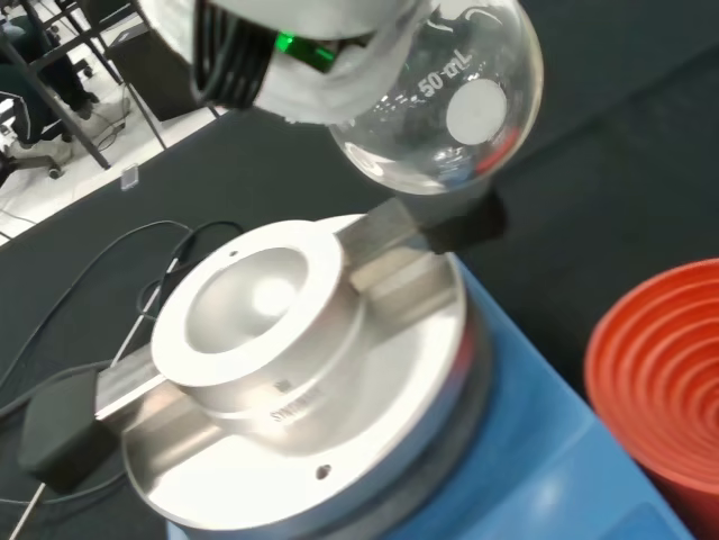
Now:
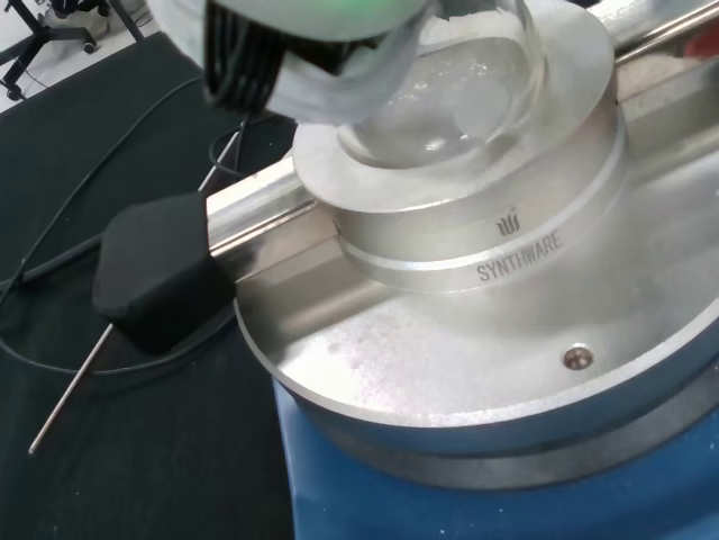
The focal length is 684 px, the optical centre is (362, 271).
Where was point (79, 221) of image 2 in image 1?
[32, 367]
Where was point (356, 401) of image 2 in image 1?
[195, 513]
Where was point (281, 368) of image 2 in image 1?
[148, 495]
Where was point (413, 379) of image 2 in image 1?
[231, 494]
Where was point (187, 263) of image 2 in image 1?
[81, 426]
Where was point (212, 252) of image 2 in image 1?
[98, 417]
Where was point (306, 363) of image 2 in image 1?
[166, 489]
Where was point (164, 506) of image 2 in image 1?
out of view
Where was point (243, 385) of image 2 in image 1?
hidden
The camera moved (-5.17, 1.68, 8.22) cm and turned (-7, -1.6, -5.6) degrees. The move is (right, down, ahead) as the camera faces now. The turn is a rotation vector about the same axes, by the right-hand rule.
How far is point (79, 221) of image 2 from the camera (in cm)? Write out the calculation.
In image 1: (32, 367)
Lens distortion: small
With the camera's turn undone = (32, 367) rotated by (7, 1.6, 5.6) degrees = (54, 251)
Parallax in y = 251 - 221 = 30 px
Pixels from centre = 251 - 271 = -20 px
Depth = (focal length * move down - pixels from centre * move ahead) / parallax = (684 * 1.68 - (-20) * 8.22) / 30 = (1149.12 - (-164.4)) / 30 = 1313.52 / 30 = 43.8 cm
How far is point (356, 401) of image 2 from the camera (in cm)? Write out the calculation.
In image 1: (195, 513)
Lens distortion: small
With the camera's turn undone = (195, 513) rotated by (7, 1.6, 5.6) degrees = (202, 406)
Parallax in x = 202 - 356 = -154 px
Pixels from centre = 202 - 362 = -160 px
Depth = (focal length * move right - pixels from centre * move ahead) / parallax = (684 * (-5.17) - (-160) * 8.22) / (-154) = (-3536.28 - (-1315.2)) / (-154) = -2221.08 / (-154) = 14.4 cm
